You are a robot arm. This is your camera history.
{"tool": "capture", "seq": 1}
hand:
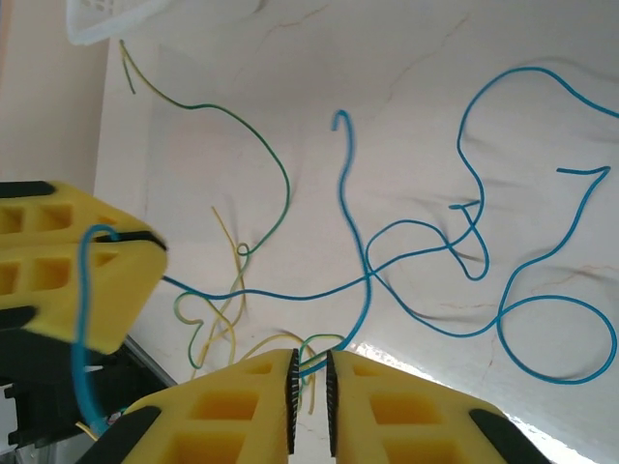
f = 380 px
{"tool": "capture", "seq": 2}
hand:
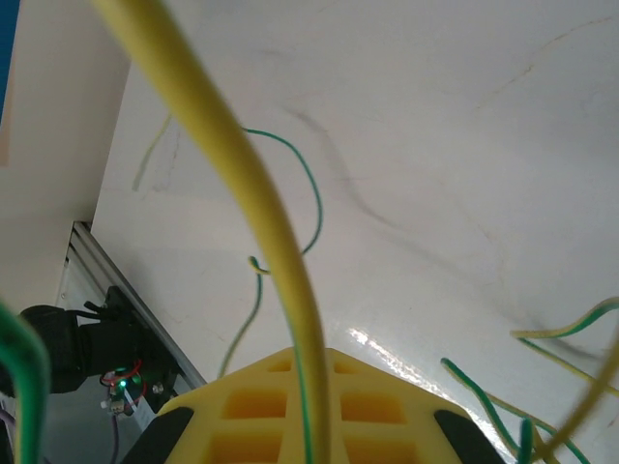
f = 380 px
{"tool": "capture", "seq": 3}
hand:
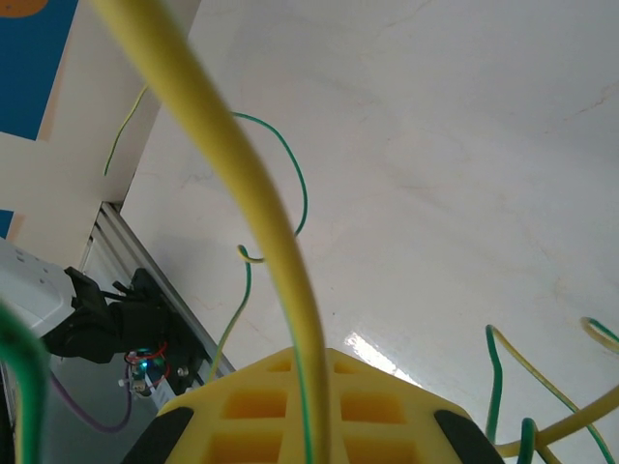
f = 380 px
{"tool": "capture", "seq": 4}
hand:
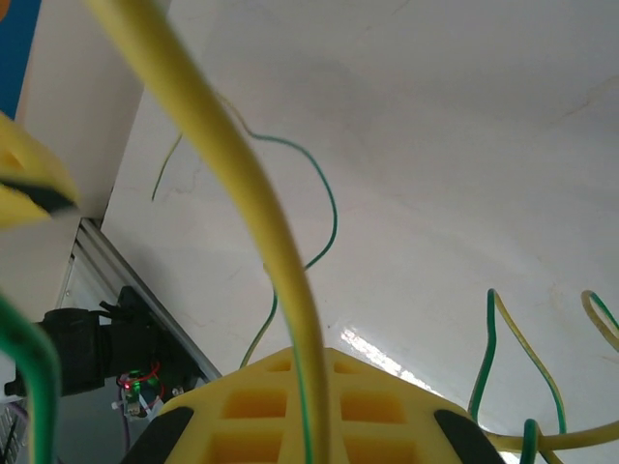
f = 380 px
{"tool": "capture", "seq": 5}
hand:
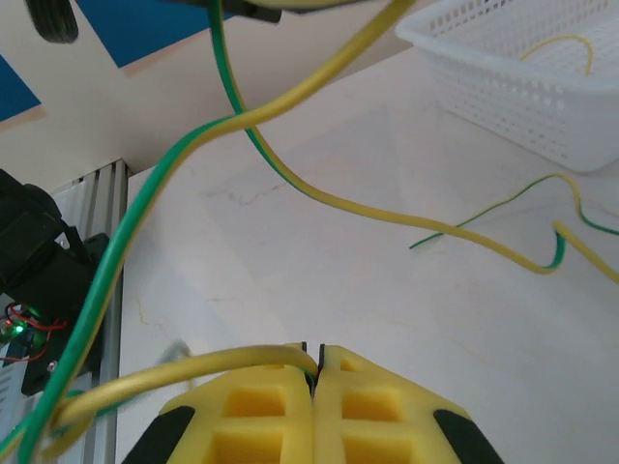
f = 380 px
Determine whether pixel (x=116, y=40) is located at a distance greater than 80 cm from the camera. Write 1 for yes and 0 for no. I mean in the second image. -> 0
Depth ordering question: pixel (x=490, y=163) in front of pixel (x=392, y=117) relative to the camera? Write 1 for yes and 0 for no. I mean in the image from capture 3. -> 1
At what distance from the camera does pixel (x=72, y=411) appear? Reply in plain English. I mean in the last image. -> Around 7.0 cm.
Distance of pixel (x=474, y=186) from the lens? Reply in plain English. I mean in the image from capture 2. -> 23.0 cm or so.
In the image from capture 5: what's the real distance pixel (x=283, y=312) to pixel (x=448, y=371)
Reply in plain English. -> Approximately 13.4 cm.
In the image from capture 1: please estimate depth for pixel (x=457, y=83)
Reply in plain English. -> I'd estimate 24.1 cm.
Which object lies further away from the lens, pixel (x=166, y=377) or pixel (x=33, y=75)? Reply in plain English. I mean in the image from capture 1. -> Farther: pixel (x=33, y=75)
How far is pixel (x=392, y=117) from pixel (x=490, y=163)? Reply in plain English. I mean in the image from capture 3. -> Somewhere around 9.5 cm.
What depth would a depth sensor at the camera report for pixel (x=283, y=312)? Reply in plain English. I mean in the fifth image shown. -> Roughly 31.5 cm from the viewpoint.
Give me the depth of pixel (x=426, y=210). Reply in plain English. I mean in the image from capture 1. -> Depth: 25.4 cm.
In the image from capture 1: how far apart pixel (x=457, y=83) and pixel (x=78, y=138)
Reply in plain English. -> roughly 67.8 cm
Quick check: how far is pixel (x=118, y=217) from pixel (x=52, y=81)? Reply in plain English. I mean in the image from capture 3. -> My estimate is 22.5 cm.
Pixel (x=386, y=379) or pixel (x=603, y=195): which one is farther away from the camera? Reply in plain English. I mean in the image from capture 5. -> It would be pixel (x=603, y=195).
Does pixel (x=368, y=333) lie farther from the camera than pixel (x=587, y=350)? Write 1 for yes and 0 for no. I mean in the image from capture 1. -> 1
